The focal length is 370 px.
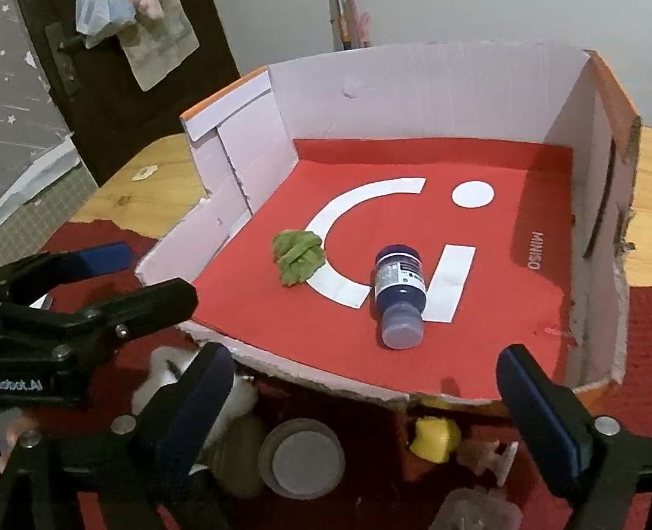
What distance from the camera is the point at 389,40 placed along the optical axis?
1.09 meters

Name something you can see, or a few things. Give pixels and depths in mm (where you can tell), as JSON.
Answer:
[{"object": "dark blue bottle", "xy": [399, 294], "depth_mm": 186}, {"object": "green plush toy", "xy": [298, 255], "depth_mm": 236}, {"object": "clear square container", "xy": [471, 529]}, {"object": "yellow toy", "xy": [434, 437], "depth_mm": 141}, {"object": "grey round lid", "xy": [301, 458], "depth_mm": 164}, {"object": "shallow cardboard box", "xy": [425, 80], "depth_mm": 254}]

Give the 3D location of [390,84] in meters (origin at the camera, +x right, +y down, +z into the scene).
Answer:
(0.050, -0.146, 0.270)

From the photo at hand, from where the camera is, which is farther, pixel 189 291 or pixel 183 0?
pixel 183 0

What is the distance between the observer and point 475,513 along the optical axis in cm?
11.4

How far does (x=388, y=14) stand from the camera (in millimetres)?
1020

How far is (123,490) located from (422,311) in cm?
16.2

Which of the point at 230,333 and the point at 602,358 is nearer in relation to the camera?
the point at 602,358

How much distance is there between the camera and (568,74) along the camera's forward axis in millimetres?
187

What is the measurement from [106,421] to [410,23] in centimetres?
128.6

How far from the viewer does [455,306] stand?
0.647 ft

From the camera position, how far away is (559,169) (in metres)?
0.24

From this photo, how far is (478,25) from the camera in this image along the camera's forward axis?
0.91m

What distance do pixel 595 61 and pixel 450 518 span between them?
10.54 inches

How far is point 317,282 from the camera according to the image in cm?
24.3

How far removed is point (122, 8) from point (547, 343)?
4.394 feet

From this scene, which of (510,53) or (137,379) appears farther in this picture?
(137,379)

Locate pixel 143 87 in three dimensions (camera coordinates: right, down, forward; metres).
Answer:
(-0.676, -0.624, 1.106)
